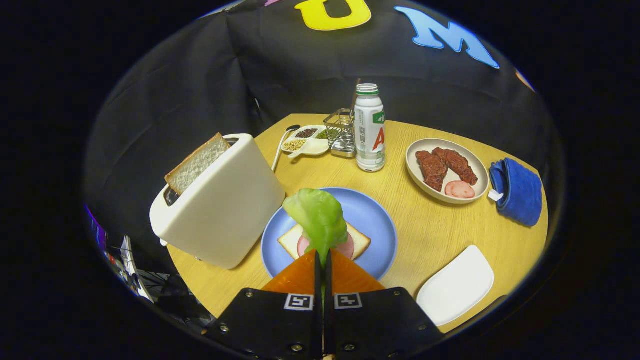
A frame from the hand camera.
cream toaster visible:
yes
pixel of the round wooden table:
column 430, row 230
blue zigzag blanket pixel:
no blue zigzag blanket visible
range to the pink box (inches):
not in the image
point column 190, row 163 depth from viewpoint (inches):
6.4
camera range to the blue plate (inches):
9.6
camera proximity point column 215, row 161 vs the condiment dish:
point column 215, row 161
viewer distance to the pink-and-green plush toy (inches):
pink-and-green plush toy not visible
